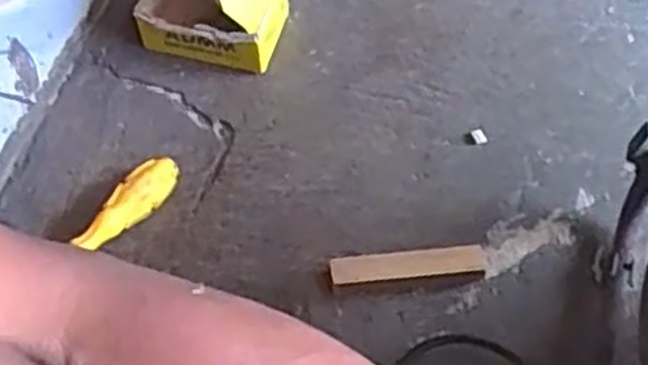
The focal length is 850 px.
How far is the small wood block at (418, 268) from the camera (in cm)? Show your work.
Endpoints: (328, 273), (488, 258)
Real span: about 12.0 cm
Apparent span = sqrt((488 - 328)^2 + (273 - 258)^2) = 161 px
Distance from the camera = focal length * real span / apparent span = 850 * 12.0 / 161 = 63.4 cm
